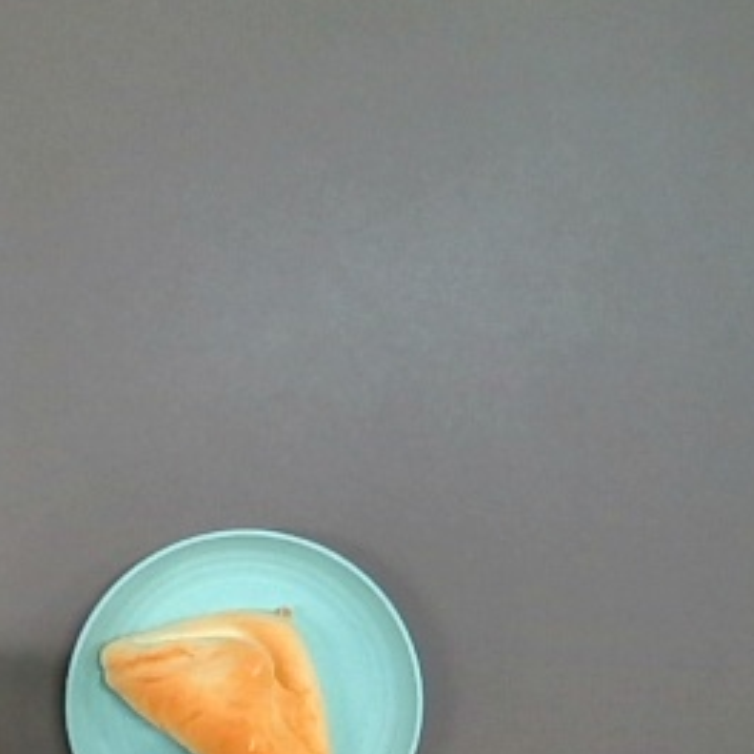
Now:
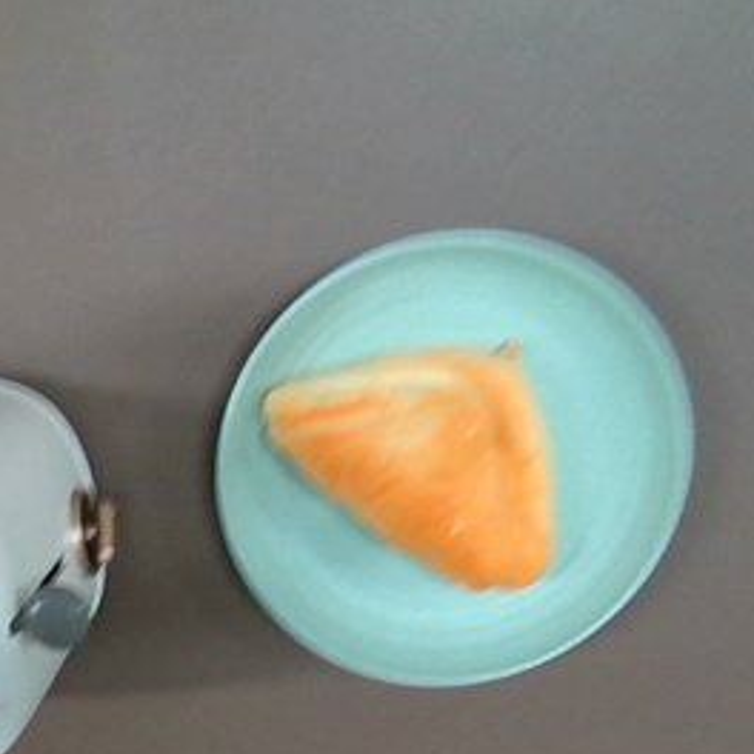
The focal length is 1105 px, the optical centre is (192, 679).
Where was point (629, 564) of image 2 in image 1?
out of view
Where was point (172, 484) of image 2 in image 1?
[30, 720]
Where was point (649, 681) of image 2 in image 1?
out of view
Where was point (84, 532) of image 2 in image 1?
out of view
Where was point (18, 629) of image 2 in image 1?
out of view
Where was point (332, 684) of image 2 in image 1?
out of view
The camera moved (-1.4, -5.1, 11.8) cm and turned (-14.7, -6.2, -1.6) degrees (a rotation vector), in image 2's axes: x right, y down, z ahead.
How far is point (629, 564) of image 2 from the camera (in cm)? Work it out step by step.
Match in image 1: out of view, so can't triangulate
Depth: about 48.9 cm
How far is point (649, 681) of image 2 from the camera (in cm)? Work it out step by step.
Match in image 1: out of view, so can't triangulate
Depth: about 52.9 cm
